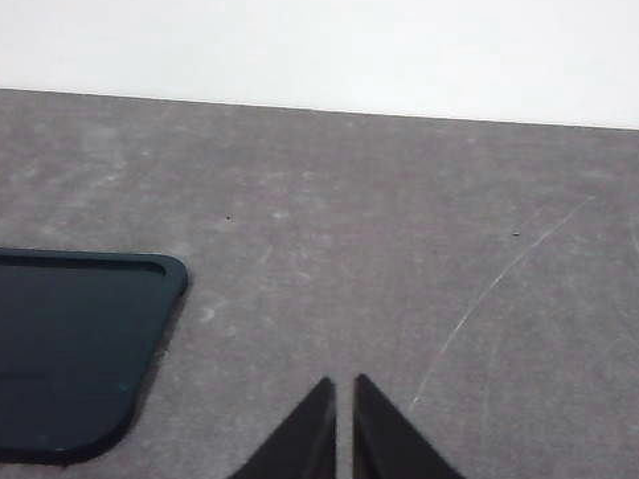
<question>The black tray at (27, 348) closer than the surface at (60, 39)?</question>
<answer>Yes</answer>
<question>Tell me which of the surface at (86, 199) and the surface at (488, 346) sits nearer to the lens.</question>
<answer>The surface at (488, 346)</answer>
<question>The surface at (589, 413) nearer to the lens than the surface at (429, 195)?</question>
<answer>Yes</answer>
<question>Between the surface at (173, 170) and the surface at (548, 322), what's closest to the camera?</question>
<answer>The surface at (548, 322)</answer>
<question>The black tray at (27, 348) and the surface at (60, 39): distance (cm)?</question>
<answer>49cm</answer>
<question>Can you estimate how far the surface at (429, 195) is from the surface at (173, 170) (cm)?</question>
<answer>23cm</answer>
